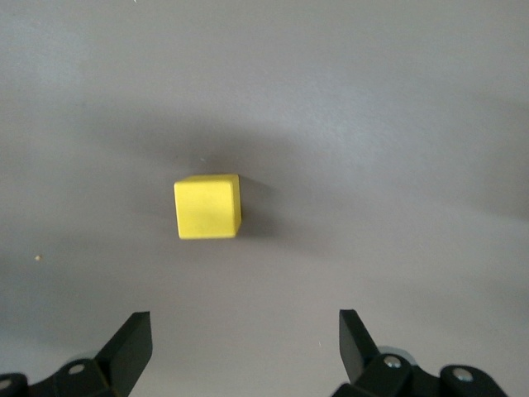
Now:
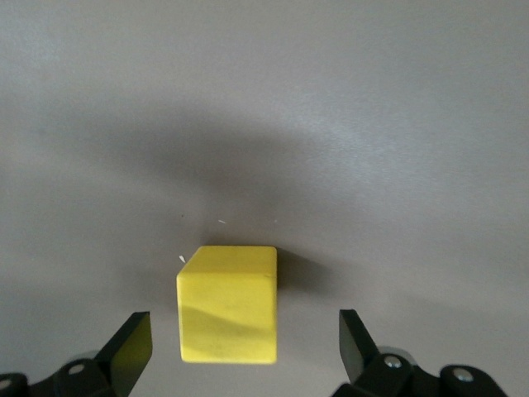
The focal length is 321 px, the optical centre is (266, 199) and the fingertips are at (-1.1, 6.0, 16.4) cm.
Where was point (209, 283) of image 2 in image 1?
[195, 188]
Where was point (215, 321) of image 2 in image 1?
[198, 212]
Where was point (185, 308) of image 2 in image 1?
[180, 204]
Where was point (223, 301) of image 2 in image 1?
[204, 199]
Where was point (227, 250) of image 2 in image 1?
[206, 175]
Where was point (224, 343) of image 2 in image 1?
[204, 225]
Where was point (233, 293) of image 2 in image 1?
[210, 193]
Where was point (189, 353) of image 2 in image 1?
[183, 232]
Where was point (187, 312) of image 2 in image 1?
[181, 206]
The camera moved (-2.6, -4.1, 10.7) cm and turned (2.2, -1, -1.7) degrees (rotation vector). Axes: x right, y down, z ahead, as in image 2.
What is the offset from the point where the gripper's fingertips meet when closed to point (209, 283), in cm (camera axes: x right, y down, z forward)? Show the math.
Same point in image 1: (195, 188)
Lens distortion: small
Without the rotation = (195, 188) rotated by (-2.2, 1, 1.7) degrees = (201, 198)
Shift in y = 198 - 283 = -85 px
Pixels from centre = 198 - 199 = -1 px
Depth = (focal length * move down - pixels from centre * move ahead) / shift = (321 * (-4.1) - (-1) * 10.7) / (-85) = (-1316.1 - (-10.7)) / (-85) = -1305.4 / (-85) = 15.4 cm
Right of the camera = (x - centre x) * depth / focal length = (209 - 266) * 15.4 / 321 = -2.7 cm
Down from the camera = (y - centre y) * depth / focal length = (283 - 199) * 15.4 / 321 = 4.0 cm
From the fingertips = (right, down, depth) - fingertips = (-2.7, 4.0, 15.4) - (-1.1, 6.0, 16.4) = (-1.6, -2.0, -1.0) cm
Would the fingertips close on that exact spot? no
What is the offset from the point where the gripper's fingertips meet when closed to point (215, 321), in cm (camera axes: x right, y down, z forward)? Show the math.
Same point in image 1: (198, 212)
Lens distortion: small
Without the rotation = (198, 212) rotated by (-2.2, 1, 1.7) degrees = (203, 222)
Shift in y = 222 - 321 = -99 px
Pixels from centre = 222 - 199 = 23 px
Depth = (focal length * move down - pixels from centre * move ahead) / shift = (321 * (-4.1) - 23 * 10.7) / (-99) = (-1316.1 - 246.1) / (-99) = -1562.2 / (-99) = 15.8 cm
Right of the camera = (x - centre x) * depth / focal length = (215 - 266) * 15.8 / 321 = -2.5 cm
Down from the camera = (y - centre y) * depth / focal length = (321 - 199) * 15.8 / 321 = 6.0 cm
From the fingertips = (right, down, depth) - fingertips = (-2.5, 6.0, 15.8) - (-1.1, 6.0, 16.4) = (-1.4, 0.0, -0.6) cm
Would the fingertips close on that exact spot? yes
